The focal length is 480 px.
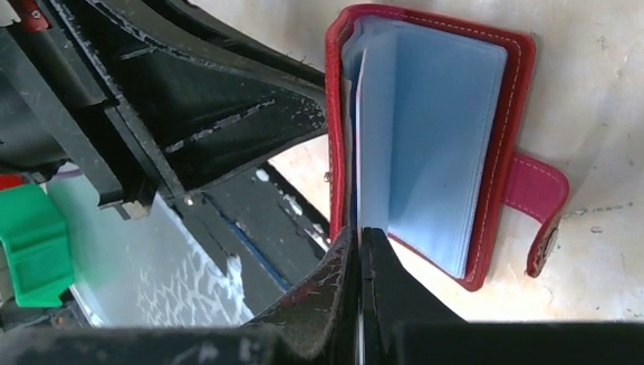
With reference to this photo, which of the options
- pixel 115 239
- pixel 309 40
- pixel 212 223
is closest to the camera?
pixel 309 40

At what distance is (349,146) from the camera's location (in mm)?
174

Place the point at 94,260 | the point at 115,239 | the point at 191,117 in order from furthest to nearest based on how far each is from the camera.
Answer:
the point at 94,260
the point at 115,239
the point at 191,117

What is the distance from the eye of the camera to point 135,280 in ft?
1.854

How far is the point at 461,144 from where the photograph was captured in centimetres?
17.5

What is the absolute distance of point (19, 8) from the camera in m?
0.159

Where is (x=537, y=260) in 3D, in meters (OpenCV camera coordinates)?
(0.080, 0.029, 0.171)

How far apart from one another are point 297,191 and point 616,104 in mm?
182

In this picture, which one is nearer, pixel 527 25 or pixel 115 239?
pixel 527 25

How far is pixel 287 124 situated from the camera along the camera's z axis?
0.208 metres

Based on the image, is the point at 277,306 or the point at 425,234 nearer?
the point at 277,306

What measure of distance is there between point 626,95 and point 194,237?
336 millimetres

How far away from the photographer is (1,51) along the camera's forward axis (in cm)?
16.3

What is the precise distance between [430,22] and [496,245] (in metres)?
0.090

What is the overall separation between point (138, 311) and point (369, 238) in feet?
1.734

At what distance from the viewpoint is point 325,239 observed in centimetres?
27.5

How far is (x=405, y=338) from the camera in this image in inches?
1.44

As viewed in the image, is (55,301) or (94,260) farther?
(55,301)

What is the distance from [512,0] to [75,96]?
15.5 cm

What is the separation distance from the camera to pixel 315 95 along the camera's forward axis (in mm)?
200

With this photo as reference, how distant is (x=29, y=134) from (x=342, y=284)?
0.499 ft

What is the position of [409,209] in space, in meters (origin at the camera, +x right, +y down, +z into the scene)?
(0.037, 0.011, 0.203)

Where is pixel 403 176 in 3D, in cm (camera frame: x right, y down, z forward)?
(3.4, -0.2, 19.9)
